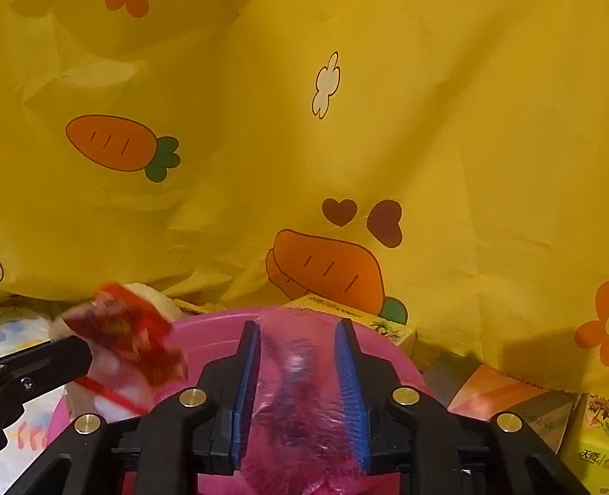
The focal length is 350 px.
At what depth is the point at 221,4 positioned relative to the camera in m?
0.387

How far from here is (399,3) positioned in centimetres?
24.6

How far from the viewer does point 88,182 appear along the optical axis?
0.417 m

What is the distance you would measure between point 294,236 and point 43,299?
1.194ft

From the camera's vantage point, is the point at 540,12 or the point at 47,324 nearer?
the point at 540,12

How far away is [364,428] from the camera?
7.4 cm

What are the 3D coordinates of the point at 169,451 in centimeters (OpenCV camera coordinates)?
(-2.8, 4.3, 5.9)

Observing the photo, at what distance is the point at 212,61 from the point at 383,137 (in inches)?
11.29

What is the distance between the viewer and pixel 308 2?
1.050ft

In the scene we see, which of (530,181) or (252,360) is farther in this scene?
(530,181)

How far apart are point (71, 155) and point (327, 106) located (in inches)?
13.90

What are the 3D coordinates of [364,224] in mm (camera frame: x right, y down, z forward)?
(63, -24, 360)

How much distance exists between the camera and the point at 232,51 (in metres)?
0.425

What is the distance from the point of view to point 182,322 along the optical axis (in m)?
0.288

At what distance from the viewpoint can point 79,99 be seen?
1.199 feet

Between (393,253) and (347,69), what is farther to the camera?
(393,253)

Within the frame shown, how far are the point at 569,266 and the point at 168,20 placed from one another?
0.528 metres
